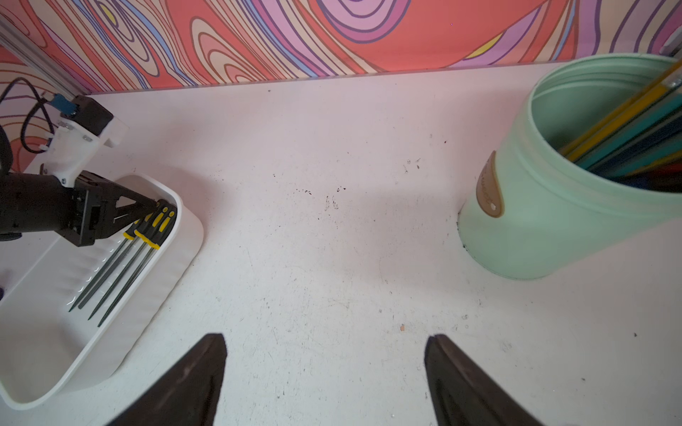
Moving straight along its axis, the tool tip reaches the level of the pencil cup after 8.4cm.
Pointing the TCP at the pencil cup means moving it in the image up.
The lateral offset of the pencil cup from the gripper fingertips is 14.5cm to the right.
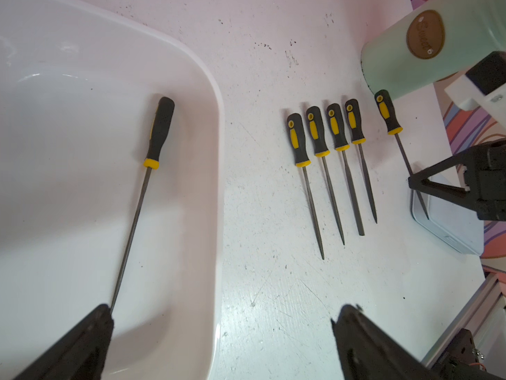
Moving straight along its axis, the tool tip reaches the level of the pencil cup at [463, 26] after 27.2cm.
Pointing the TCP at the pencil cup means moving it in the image up.
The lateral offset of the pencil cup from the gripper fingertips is 29.2cm to the right.
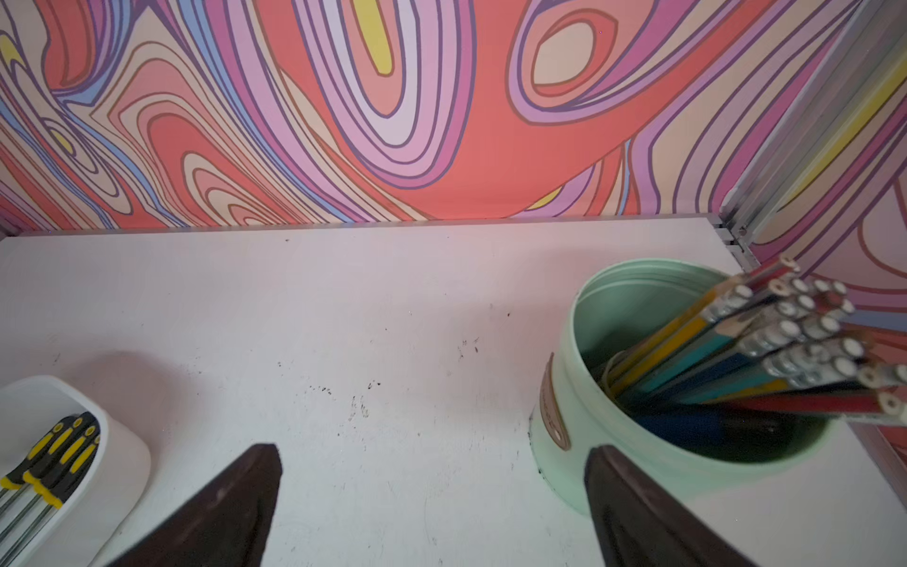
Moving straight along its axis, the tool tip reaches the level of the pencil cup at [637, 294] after 11.3cm.
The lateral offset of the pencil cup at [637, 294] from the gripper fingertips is 12.2cm to the right.
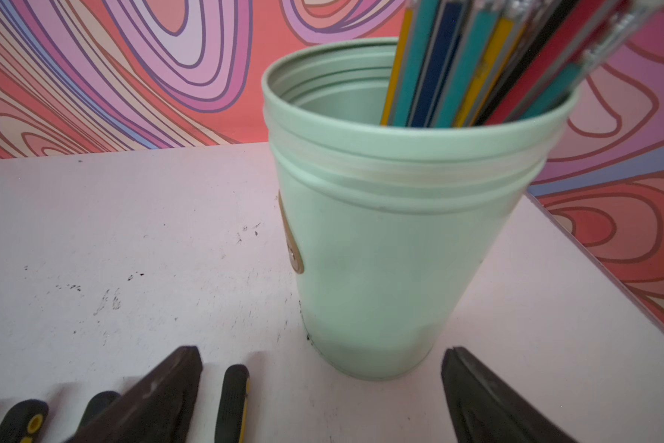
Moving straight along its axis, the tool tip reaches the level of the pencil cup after 1.1cm.
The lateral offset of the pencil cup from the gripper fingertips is 1.3cm to the right.
